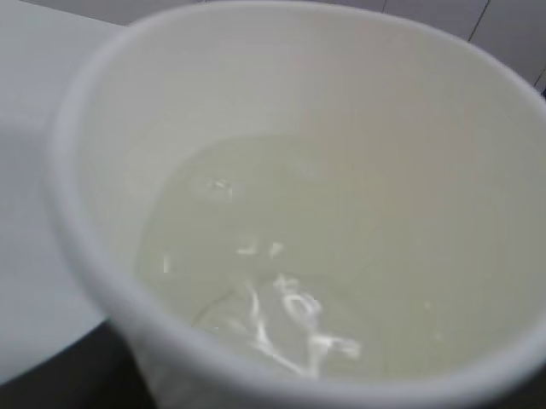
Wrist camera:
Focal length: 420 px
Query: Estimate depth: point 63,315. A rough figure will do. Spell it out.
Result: eight inches
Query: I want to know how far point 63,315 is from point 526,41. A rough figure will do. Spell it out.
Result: fifty-three inches
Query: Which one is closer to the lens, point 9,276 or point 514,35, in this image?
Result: point 9,276
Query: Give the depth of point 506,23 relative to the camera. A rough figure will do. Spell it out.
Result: forty-six inches
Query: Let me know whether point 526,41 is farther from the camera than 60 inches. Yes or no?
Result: no
